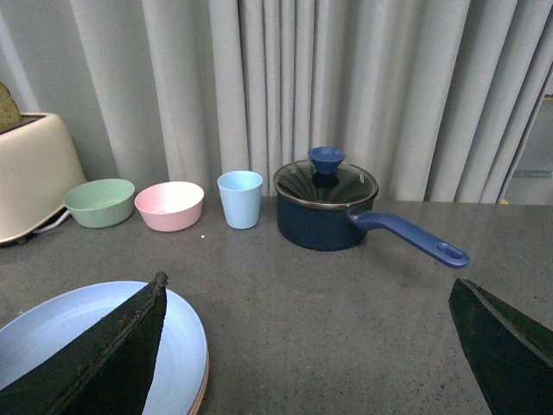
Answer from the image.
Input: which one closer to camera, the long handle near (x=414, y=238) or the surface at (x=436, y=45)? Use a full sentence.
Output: The nearer to the camera, of the long handle near (x=414, y=238) and the surface at (x=436, y=45), is the long handle near (x=414, y=238).
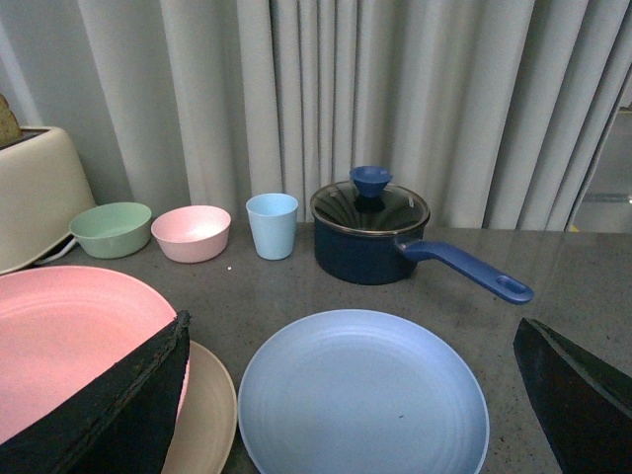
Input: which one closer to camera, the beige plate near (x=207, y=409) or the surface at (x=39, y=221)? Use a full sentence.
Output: The nearer to the camera, of the beige plate near (x=207, y=409) and the surface at (x=39, y=221), is the beige plate near (x=207, y=409).
